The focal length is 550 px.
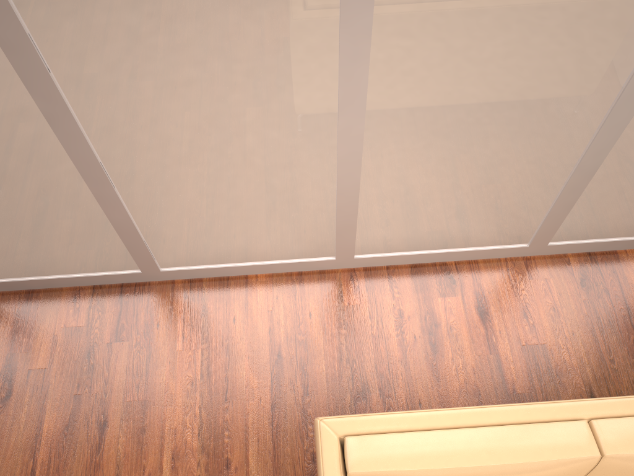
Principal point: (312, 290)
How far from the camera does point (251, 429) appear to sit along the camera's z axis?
260cm

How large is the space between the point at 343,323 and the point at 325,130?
1.11 metres

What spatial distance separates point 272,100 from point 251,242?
3.00 ft

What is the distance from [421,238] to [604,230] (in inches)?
37.4

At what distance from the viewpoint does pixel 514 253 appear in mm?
2934

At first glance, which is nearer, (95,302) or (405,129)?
(405,129)

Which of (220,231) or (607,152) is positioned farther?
(220,231)

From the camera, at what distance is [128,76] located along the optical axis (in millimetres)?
1768

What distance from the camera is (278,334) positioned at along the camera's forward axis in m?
2.82

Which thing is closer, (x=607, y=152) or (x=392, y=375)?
(x=607, y=152)

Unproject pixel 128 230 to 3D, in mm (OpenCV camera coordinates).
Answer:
(-851, -280, 2520)

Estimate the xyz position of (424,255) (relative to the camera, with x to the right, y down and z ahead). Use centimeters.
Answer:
(59, -19, 289)

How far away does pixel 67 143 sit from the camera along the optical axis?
201 centimetres

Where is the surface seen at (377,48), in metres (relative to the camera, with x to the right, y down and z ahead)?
(0.21, -0.77, 1.73)

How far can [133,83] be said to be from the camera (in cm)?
180

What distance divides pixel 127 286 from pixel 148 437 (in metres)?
0.85

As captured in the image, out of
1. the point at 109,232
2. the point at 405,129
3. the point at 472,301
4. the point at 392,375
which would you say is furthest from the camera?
the point at 472,301

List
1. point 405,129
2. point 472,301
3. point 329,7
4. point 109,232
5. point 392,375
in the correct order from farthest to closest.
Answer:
point 472,301
point 392,375
point 109,232
point 405,129
point 329,7

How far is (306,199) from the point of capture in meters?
2.41

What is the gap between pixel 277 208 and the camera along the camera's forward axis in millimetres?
2453

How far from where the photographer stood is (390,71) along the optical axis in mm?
1815

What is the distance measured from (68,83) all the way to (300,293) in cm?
152

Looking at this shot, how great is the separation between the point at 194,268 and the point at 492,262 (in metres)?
1.60
